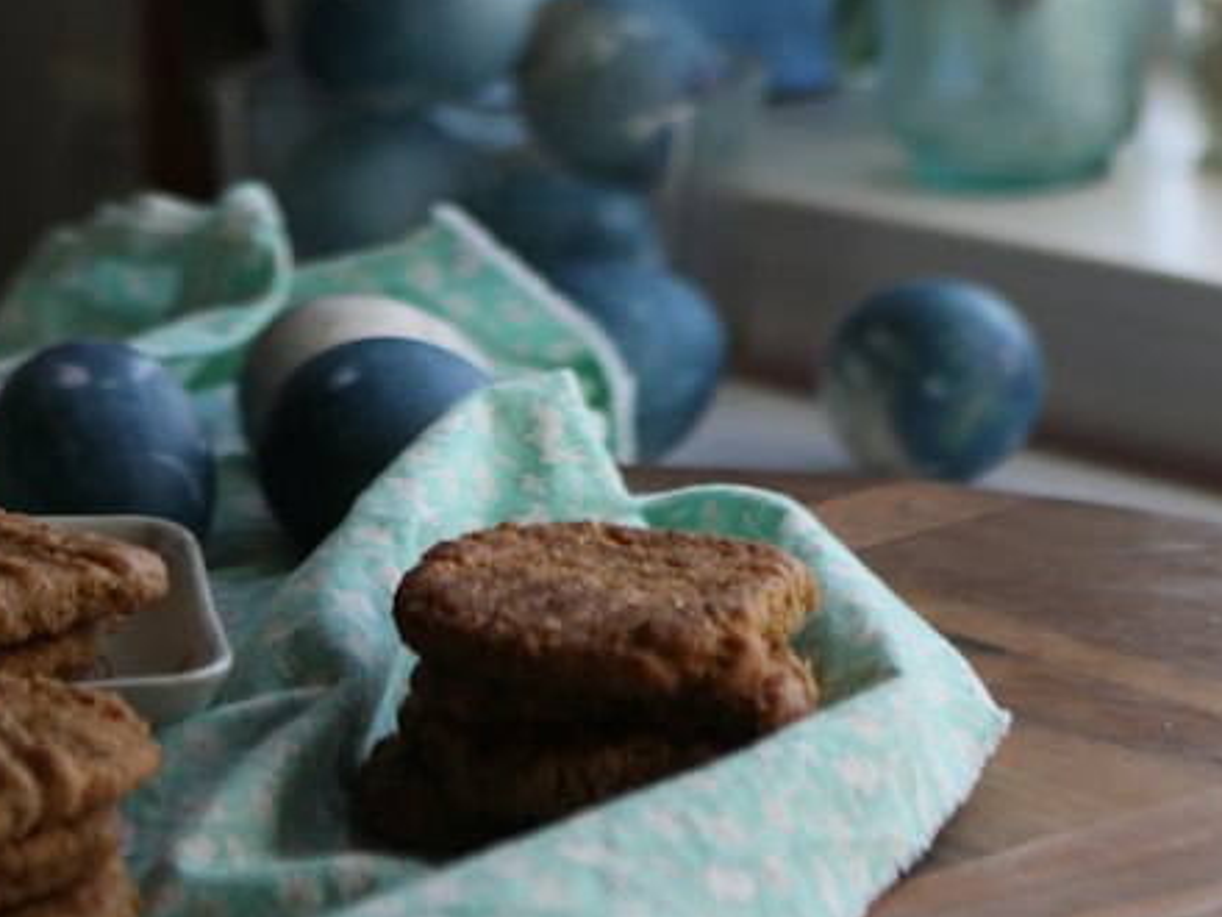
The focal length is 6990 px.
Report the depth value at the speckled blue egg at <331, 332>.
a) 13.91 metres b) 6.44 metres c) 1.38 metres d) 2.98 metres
c

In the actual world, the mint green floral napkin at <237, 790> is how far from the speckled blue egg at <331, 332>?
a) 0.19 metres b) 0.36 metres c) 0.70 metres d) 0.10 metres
a

